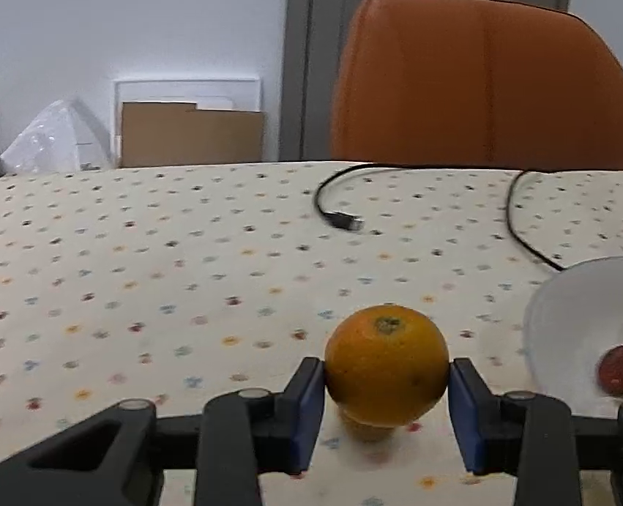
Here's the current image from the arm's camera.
camera-nearest of the spot at x=241, y=117 and the spot at x=534, y=460	The spot at x=534, y=460
camera-nearest of the spot at x=444, y=36 and the spot at x=491, y=422	The spot at x=491, y=422
camera-nearest of the spot at x=133, y=311 and the spot at x=103, y=13	The spot at x=133, y=311
the spot at x=94, y=90 camera range	62.0 inches
